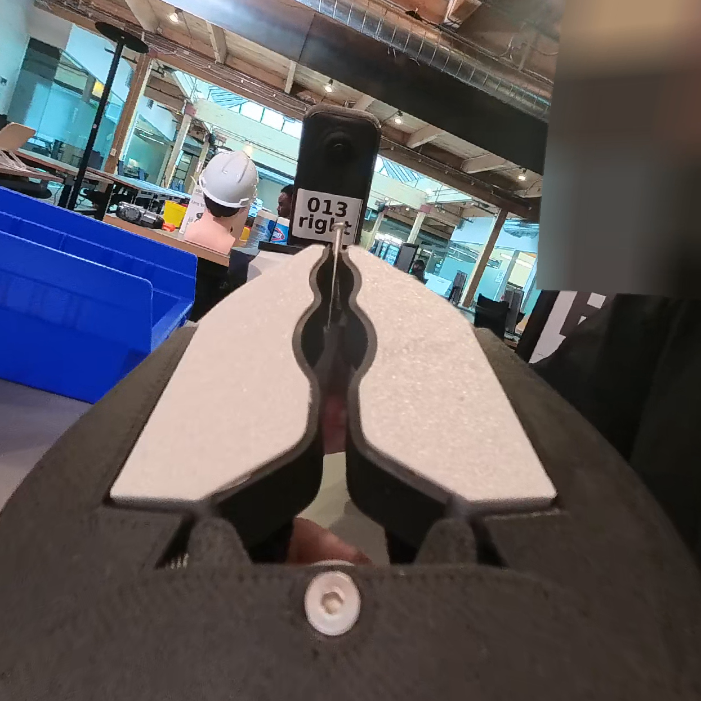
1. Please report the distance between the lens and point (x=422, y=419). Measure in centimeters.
About 7.7 cm.
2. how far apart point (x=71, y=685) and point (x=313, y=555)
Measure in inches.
The distance is about 8.0 in.
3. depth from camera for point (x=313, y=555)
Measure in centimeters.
Approximately 23.8 cm.
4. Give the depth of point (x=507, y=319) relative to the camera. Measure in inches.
About 105.8 in.
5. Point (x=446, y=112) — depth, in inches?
The camera is 163.6 in from point (x=446, y=112).
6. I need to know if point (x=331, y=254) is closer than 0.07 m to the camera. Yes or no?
no
